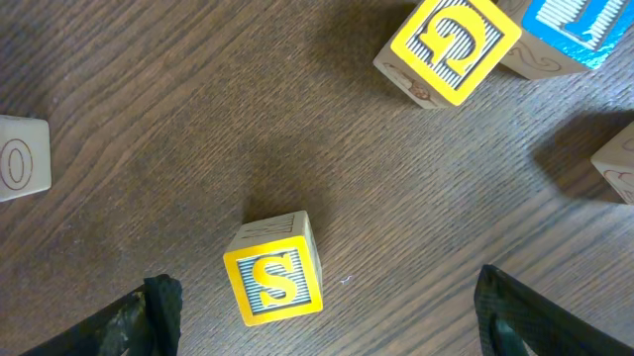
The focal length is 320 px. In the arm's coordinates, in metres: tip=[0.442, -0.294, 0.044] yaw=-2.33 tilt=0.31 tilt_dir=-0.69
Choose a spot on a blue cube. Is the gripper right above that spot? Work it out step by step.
Blue cube: at (574, 24)
Spot straight below the gripper: (316, 265)
Offset right in the image ≈ 0.078 m
Offset up in the image ≈ 0.081 m
Image right, in the arm's axes = (cos(yaw), sin(yaw)) = (cos(-2.33), sin(-2.33)) = (-0.688, -0.725)
Image up, in the arm's axes = (-sin(yaw), cos(yaw)) = (0.725, -0.688)
Move = offset right * image right + offset up * image up = 0.078 * (-0.688, -0.725) + 0.081 * (0.725, -0.688) = (0.005, -0.112) m
New position = tip + move = (0.442, -0.294) + (0.005, -0.112) = (0.447, -0.406) m
Length of the move = sqrt(0.005^2 + (-0.112)^2) = 0.112 m
Lined up (within 0.02 m)? 0.112 >= 0.02, so no
